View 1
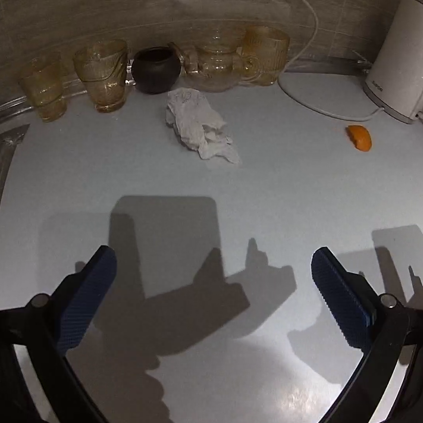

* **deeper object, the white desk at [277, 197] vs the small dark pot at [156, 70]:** the small dark pot
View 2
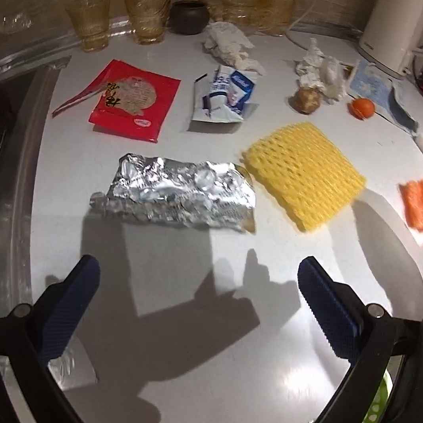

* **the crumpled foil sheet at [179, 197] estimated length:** 12.1 cm
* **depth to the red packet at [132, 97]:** 24.4 cm
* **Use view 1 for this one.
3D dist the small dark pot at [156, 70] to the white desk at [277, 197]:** 22.8 cm
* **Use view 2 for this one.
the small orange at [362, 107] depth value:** 26.4 cm
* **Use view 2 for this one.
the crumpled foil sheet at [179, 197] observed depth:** 19.5 cm
